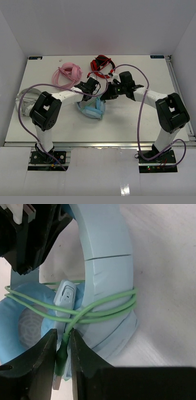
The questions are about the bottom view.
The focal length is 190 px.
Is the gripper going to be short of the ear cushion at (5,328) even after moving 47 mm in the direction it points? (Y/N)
N
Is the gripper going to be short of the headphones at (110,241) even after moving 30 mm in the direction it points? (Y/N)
Y
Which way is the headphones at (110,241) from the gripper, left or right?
Right
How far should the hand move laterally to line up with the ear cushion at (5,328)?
Left: 6 cm
